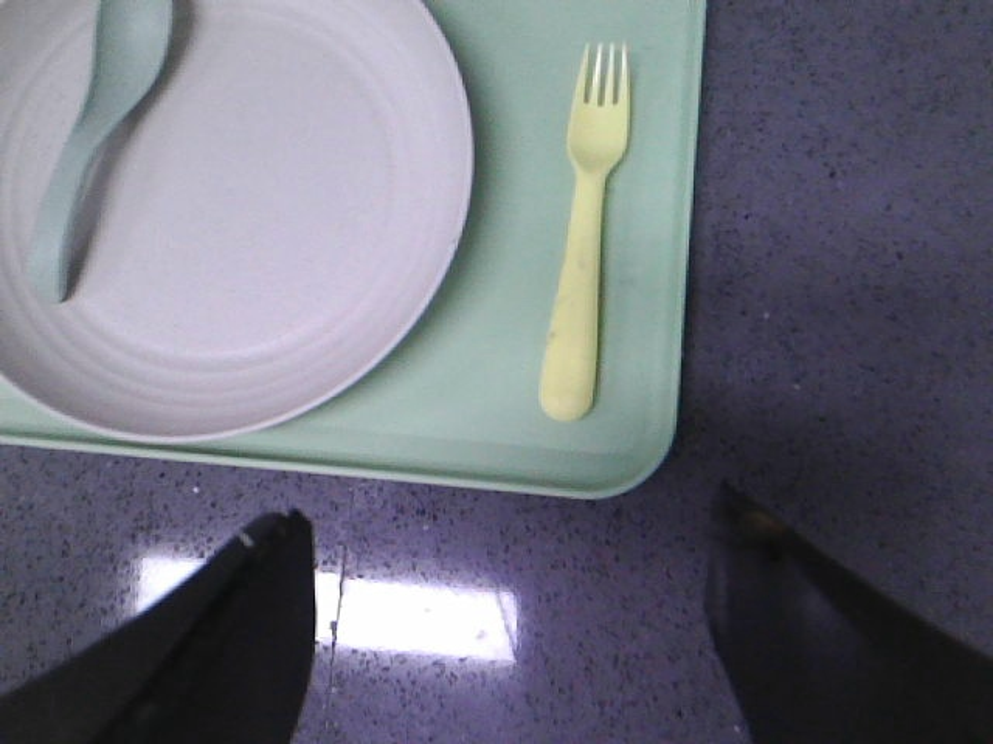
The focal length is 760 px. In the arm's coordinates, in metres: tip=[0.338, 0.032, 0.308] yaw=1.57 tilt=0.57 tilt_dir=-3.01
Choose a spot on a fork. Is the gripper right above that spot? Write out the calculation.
Fork: pixel (601, 99)
Spot straight below the gripper: (548, 533)
Offset right in the picture ≈ 0.029 m
Offset up in the picture ≈ 0.182 m
Picture right, in the arm's axes = (cos(yaw), sin(yaw)) = (cos(1.57), sin(1.57)) = (0.001, 1.000)
Picture up, in the arm's axes = (-sin(yaw), cos(yaw)) = (-1.000, 0.001)
Move = offset right * picture right + offset up * picture up = 0.029 * (0.001, 1.000) + 0.182 * (-1.000, 0.001) = (-0.182, 0.029) m
New position = tip + move = (0.338, 0.032) + (-0.182, 0.029) = (0.156, 0.061) m
Length of the move = sqrt((-0.182)^2 + 0.029^2) = 0.184 m
Lined up (within 0.02 m)? 0.184 >= 0.02, so no
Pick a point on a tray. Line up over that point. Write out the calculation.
Tray: pixel (450, 414)
Spot straight below the gripper: (548, 533)
Offset right in the picture ≈ -0.039 m
Offset up in the picture ≈ 0.049 m
Picture right, in the arm's axes = (cos(yaw), sin(yaw)) = (cos(1.57), sin(1.57)) = (0.001, 1.000)
Picture up, in the arm's axes = (-sin(yaw), cos(yaw)) = (-1.000, 0.001)
Move = offset right * picture right + offset up * picture up = -0.039 * (0.001, 1.000) + 0.049 * (-1.000, 0.001) = (-0.049, -0.039) m
New position = tip + move = (0.338, 0.032) + (-0.049, -0.039) = (0.289, -0.007) m
Length of the move = sqrt((-0.049)^2 + (-0.039)^2) = 0.063 m
Lined up already (within 0.02 m)? 0.063 >= 0.02, so no
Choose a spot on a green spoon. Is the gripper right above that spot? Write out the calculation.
Green spoon: pixel (132, 34)
Spot straight below the gripper: (548, 533)
Offset right in the picture ≈ -0.176 m
Offset up in the picture ≈ 0.219 m
Picture right, in the arm's axes = (cos(yaw), sin(yaw)) = (cos(1.57), sin(1.57)) = (0.001, 1.000)
Picture up, in the arm's axes = (-sin(yaw), cos(yaw)) = (-1.000, 0.001)
Move = offset right * picture right + offset up * picture up = -0.176 * (0.001, 1.000) + 0.219 * (-1.000, 0.001) = (-0.219, -0.176) m
New position = tip + move = (0.338, 0.032) + (-0.219, -0.176) = (0.119, -0.144) m
Length of the move = sqrt((-0.219)^2 + (-0.176)^2) = 0.281 m
Lined up (within 0.02 m)? 0.281 >= 0.02, so no
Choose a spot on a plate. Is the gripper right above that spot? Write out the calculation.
Plate: pixel (281, 194)
Spot straight below the gripper: (548, 533)
Offset right in the picture ≈ -0.111 m
Offset up in the picture ≈ 0.146 m
Picture right, in the arm's axes = (cos(yaw), sin(yaw)) = (cos(1.57), sin(1.57)) = (0.001, 1.000)
Picture up, in the arm's axes = (-sin(yaw), cos(yaw)) = (-1.000, 0.001)
Move = offset right * picture right + offset up * picture up = -0.111 * (0.001, 1.000) + 0.146 * (-1.000, 0.001) = (-0.146, -0.111) m
New position = tip + move = (0.338, 0.032) + (-0.146, -0.111) = (0.192, -0.079) m
Length of the move = sqrt((-0.146)^2 + (-0.111)^2) = 0.183 m
Lined up (within 0.02 m)? 0.183 >= 0.02, so no
